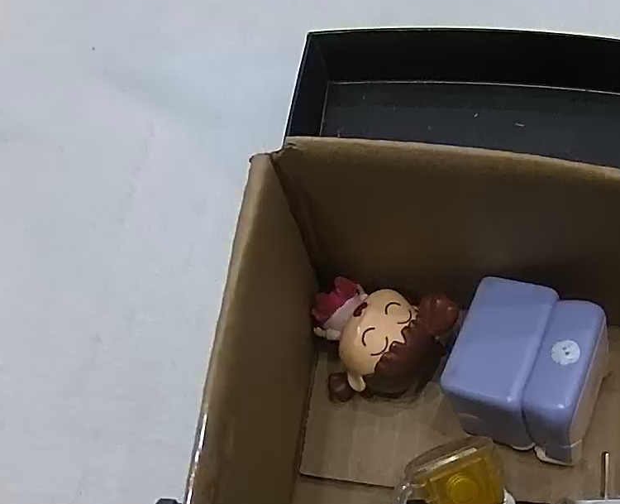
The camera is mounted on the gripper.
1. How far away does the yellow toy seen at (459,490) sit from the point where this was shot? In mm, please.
168 mm
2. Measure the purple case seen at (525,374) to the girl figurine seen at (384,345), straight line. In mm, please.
47 mm
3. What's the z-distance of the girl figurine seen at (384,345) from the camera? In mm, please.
191 mm
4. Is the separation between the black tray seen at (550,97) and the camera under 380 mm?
yes
